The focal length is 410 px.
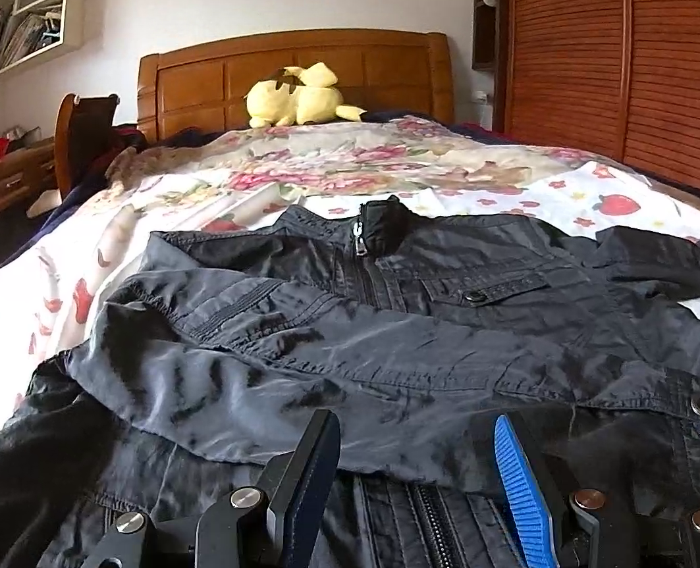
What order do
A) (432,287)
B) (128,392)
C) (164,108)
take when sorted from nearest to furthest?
(128,392) → (432,287) → (164,108)

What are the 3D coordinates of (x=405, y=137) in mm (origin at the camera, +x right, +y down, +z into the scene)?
(177, -502, 1328)

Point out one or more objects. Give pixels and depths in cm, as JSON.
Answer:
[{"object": "bed", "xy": [118, 237], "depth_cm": 58.6}, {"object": "yellow plush toy", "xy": [299, 97], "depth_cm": 144.8}, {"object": "dark jacket", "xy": [421, 344], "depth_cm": 25.7}]

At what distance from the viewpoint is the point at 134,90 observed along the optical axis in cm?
153.9

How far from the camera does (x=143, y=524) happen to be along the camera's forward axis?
6.5 cm

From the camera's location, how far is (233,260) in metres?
0.410

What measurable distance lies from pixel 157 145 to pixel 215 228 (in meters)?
1.195

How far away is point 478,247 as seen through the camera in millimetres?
418

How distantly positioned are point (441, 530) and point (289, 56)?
1824mm

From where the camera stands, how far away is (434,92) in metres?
1.740

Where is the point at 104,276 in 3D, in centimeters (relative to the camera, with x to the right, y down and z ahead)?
(-30.3, -1.6, 43.5)

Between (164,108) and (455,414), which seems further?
(164,108)

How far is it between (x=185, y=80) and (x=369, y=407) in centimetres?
177.2

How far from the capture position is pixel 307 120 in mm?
1465

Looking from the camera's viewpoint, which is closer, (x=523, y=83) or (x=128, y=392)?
(x=128, y=392)

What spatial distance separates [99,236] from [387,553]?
0.608 meters

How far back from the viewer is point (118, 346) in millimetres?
261

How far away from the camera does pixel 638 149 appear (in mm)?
844
